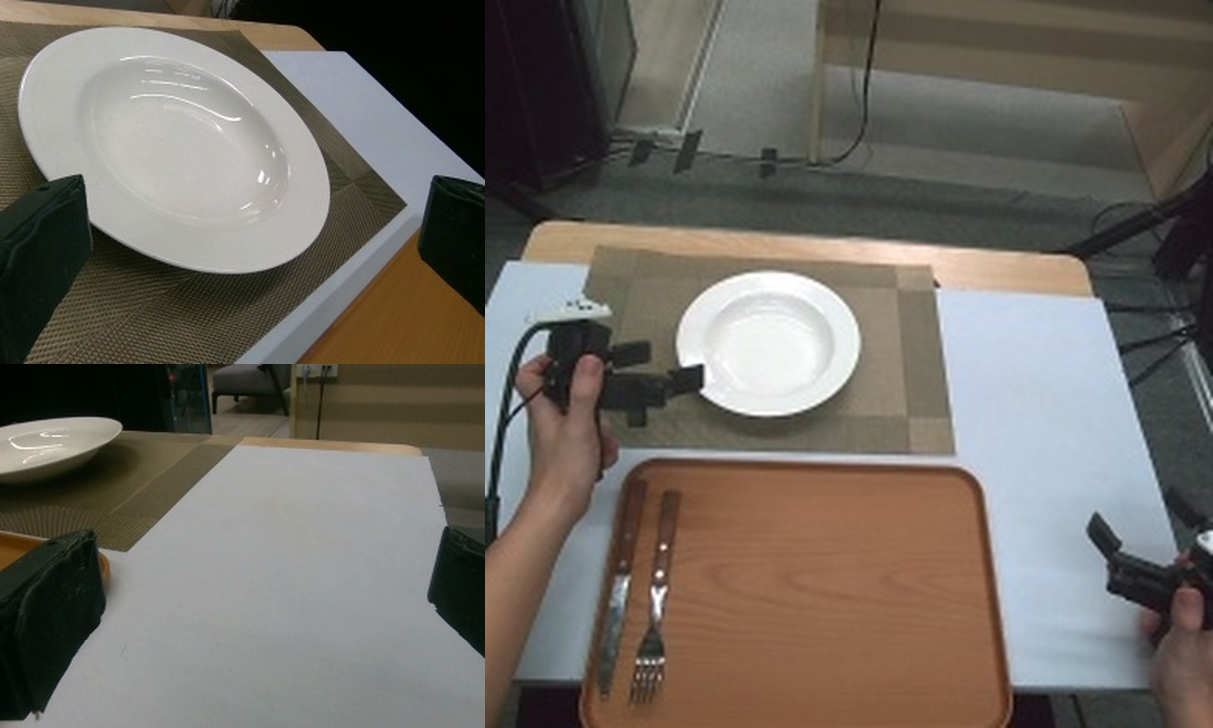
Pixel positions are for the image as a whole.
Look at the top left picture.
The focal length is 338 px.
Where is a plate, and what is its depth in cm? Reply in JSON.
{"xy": [177, 143], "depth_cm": 25.2}
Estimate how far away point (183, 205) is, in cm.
21.5
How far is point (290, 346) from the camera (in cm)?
19.7
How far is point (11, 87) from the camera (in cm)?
22.7
